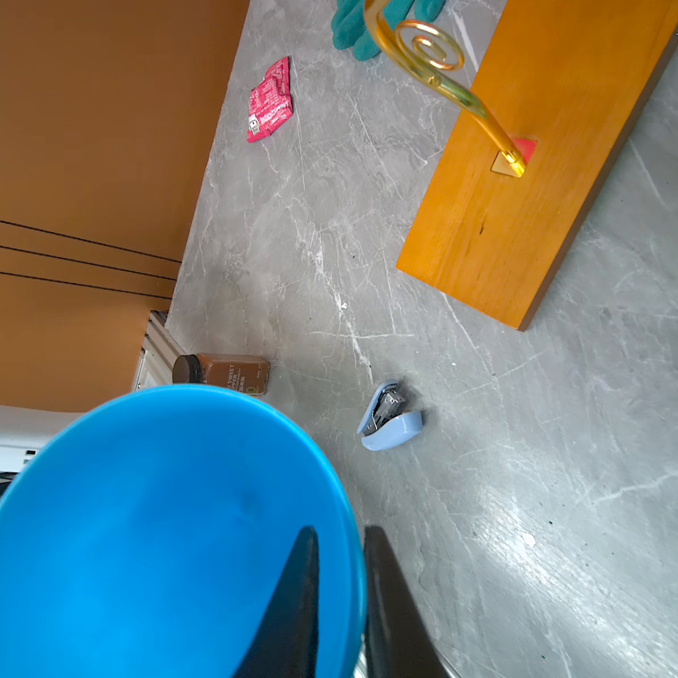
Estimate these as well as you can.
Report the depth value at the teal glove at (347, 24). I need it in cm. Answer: about 40.0 centimetres
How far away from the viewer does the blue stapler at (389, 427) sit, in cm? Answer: about 32.7 centimetres
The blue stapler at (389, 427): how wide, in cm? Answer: about 4.9 centimetres
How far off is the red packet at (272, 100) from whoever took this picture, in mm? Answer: about 507 millimetres
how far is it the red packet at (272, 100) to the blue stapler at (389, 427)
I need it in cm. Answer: about 42.8 centimetres
